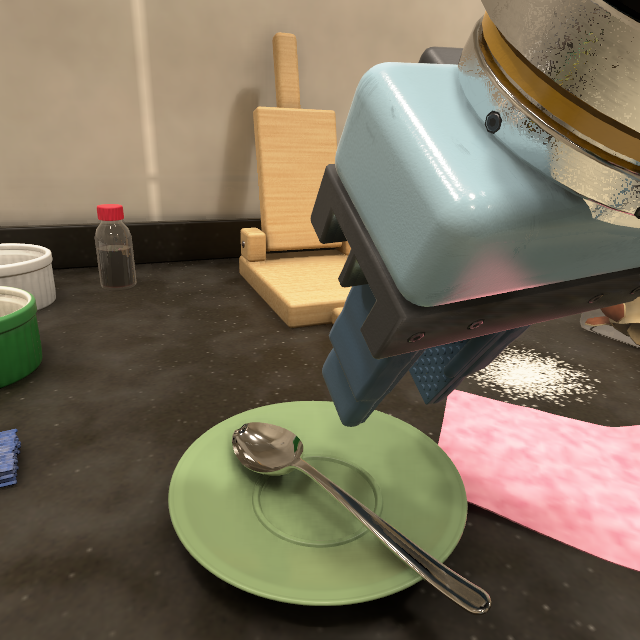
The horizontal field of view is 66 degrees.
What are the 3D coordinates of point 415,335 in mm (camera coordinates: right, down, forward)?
(22, 4, 114)

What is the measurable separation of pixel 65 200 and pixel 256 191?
0.728 feet

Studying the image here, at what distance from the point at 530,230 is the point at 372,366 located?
80 millimetres

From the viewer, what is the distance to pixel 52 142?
20.81 inches

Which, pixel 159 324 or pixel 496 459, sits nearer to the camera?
pixel 496 459

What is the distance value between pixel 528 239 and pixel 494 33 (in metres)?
0.039

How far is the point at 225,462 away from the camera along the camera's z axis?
0.236 meters

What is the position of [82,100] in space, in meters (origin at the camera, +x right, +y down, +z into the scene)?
(-0.254, -0.235, 0.526)

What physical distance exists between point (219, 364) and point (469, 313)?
0.880ft

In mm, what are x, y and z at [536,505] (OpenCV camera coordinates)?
(103, 88, 233)

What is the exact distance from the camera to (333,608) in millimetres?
180

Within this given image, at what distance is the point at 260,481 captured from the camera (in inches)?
9.10

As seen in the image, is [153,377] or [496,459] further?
[153,377]

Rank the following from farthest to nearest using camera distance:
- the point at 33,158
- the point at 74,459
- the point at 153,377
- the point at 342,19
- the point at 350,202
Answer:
1. the point at 342,19
2. the point at 33,158
3. the point at 153,377
4. the point at 74,459
5. the point at 350,202

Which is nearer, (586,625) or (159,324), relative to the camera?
(586,625)

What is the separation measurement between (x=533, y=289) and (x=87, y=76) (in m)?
0.559

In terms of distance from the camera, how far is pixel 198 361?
0.362 meters

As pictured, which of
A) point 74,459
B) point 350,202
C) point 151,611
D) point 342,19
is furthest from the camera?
point 342,19

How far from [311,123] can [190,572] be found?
1.547ft

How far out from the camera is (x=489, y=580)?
0.194 meters

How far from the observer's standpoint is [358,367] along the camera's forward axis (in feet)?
0.556

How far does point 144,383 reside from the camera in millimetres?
329

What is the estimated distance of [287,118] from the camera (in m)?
0.530
